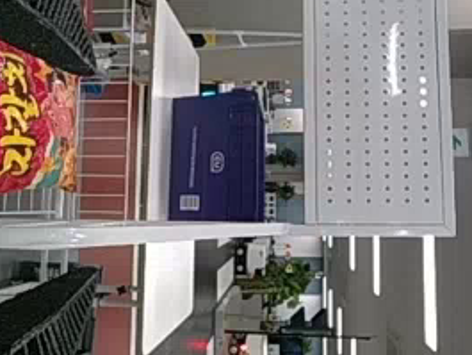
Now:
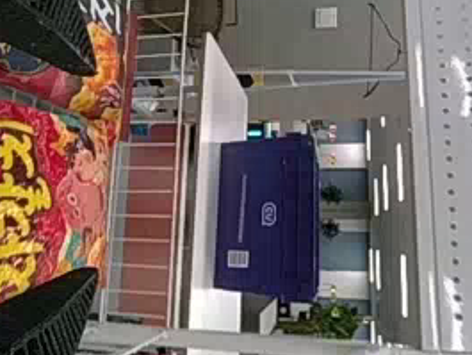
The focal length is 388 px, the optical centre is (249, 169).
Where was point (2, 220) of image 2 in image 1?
[10, 118]
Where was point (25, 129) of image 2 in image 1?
[19, 59]
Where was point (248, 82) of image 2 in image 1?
[200, 42]
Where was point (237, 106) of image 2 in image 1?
[189, 63]
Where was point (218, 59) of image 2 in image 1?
[169, 19]
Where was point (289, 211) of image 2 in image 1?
[235, 159]
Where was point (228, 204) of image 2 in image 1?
[180, 154]
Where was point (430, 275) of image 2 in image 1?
[312, 174]
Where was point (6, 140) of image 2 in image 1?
[8, 65]
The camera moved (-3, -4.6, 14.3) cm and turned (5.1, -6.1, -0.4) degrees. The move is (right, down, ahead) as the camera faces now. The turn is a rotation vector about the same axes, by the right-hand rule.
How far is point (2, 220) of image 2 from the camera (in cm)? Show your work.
Same point in image 1: (10, 118)
Lens distortion: small
Corrected for the turn = (10, 118) rotated by (-5.1, 6.1, 0.4) degrees = (65, 153)
Shift in y = 153 − 220 = -67 px
Pixels from centre = 153 − 169 = -16 px
Depth = (focal length × move down − pixels from centre × move ahead) / shift = (388 × (-4.6) − (-16) × 14.3) / (-67) = (-1784.8 − (-228.8)) / (-67) = -1556 / (-67) = 23.2 cm
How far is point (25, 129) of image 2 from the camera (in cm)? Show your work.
Same point in image 1: (19, 59)
Lens distortion: small
Corrected for the turn = (19, 59) rotated by (-5.1, 6.1, 0.4) degrees = (76, 99)
Shift in x = 76 − 25 = 51 px
Pixels from centre = 76 − 249 = -173 px
Depth = (focal length × move right − pixels from centre × move ahead) / shift = (388 × (-3) − (-173) × 14.3) / 51 = (-1164 − (-2473.9)) / 51 = 1309.9 / 51 = 25.7 cm
